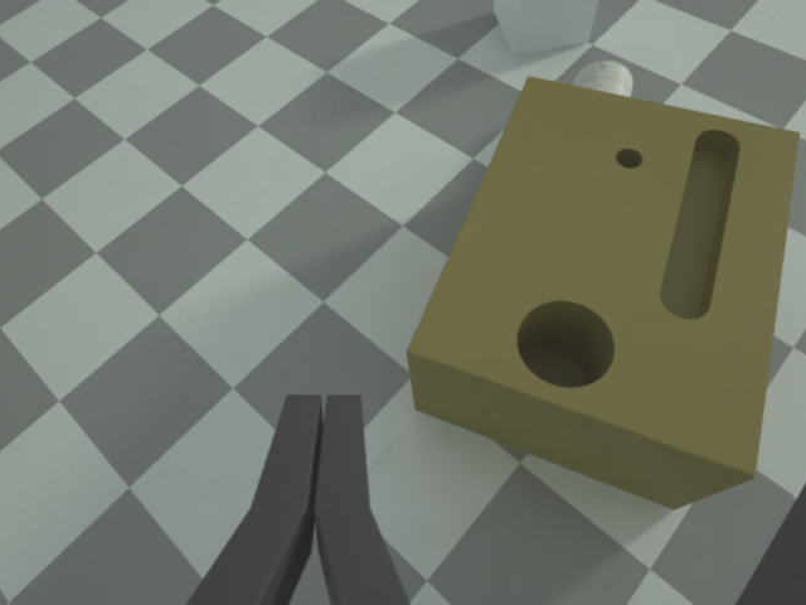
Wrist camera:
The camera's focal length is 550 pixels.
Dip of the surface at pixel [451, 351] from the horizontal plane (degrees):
0
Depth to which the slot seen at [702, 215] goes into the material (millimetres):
9
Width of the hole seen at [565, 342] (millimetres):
27
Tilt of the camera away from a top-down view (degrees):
29
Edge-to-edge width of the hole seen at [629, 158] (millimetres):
9
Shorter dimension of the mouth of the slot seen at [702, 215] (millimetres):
14
